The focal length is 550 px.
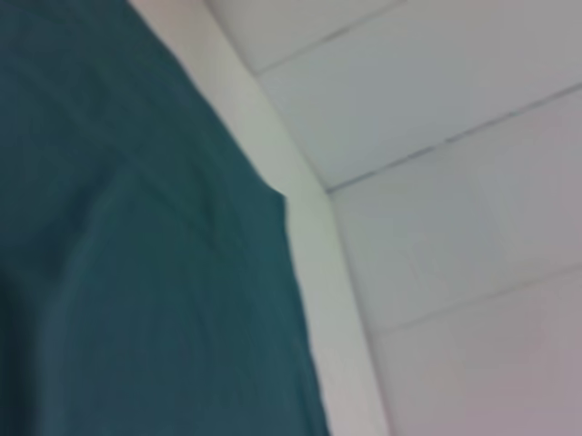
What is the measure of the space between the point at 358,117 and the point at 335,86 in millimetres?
99

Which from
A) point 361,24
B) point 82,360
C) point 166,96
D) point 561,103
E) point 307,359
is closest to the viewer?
point 82,360

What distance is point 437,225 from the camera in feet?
3.732

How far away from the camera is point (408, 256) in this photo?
44.64 inches

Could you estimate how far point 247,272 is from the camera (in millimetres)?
600

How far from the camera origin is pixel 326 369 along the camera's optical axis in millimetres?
754

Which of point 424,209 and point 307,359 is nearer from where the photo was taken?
point 307,359

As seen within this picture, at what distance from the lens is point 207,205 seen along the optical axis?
1.857 ft

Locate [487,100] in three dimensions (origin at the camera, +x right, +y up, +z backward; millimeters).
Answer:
(420, 253, -1156)

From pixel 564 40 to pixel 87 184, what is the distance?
101.9cm

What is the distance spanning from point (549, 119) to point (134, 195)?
988 millimetres

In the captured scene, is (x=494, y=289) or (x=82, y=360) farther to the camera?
(x=494, y=289)

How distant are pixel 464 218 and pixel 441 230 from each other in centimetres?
5.0

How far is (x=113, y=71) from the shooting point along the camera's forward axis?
1.585 ft

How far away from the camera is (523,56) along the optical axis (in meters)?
1.090

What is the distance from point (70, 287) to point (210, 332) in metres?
0.167

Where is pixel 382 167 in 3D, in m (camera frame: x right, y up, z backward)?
(0.223, 0.125, -1.270)

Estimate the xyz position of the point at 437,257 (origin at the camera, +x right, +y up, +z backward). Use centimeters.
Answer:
(30.3, -7.1, -110.3)

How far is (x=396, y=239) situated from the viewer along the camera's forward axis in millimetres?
1169

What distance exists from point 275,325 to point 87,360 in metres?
0.325

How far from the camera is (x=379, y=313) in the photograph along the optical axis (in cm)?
110.2

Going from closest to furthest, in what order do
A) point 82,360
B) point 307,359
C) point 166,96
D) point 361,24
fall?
point 82,360 → point 166,96 → point 307,359 → point 361,24
